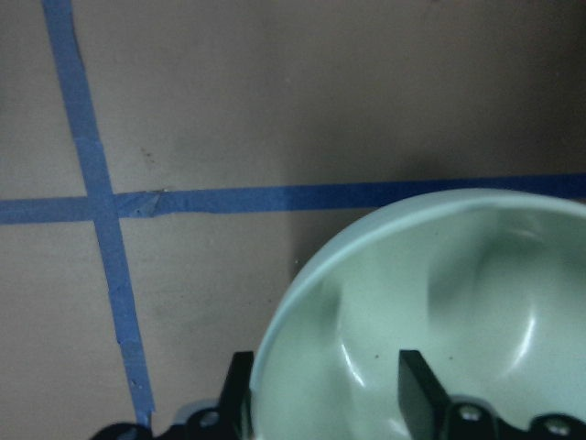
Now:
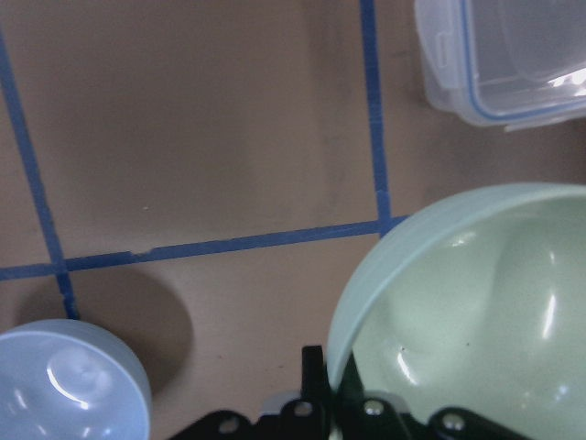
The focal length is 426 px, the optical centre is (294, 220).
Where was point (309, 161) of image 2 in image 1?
out of view
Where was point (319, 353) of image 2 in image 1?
on the gripper
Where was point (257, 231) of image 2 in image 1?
out of view
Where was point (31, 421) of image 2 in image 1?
out of view
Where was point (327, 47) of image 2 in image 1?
out of view
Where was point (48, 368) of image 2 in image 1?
out of view
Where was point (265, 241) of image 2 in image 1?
out of view
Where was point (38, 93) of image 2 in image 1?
out of view
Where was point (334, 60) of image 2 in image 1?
out of view
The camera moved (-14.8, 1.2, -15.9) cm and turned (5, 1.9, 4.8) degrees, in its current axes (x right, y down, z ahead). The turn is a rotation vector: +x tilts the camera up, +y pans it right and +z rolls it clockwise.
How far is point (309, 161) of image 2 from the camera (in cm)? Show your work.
In image 1: out of view, so can't triangulate
Estimated depth ≈ 30.6 cm
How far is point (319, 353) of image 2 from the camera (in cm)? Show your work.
In image 1: it moves with the camera, so can't triangulate
Estimated depth ≈ 15.1 cm
